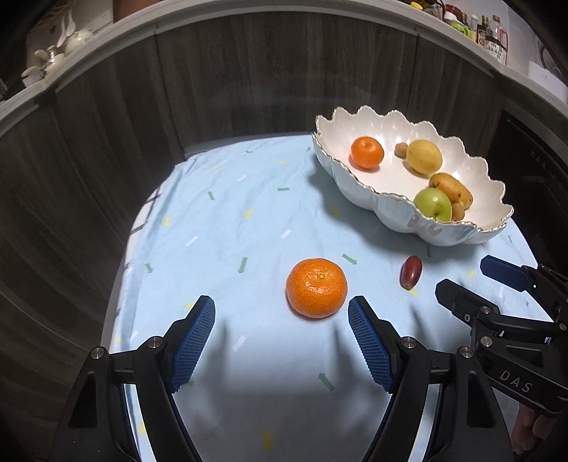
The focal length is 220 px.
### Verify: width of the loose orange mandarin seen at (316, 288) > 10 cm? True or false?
False

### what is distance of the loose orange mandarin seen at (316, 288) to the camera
Roughly 14.4 cm

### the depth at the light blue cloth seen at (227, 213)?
Roughly 23.5 cm

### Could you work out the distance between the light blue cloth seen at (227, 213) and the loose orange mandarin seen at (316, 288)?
Roughly 13.9 cm

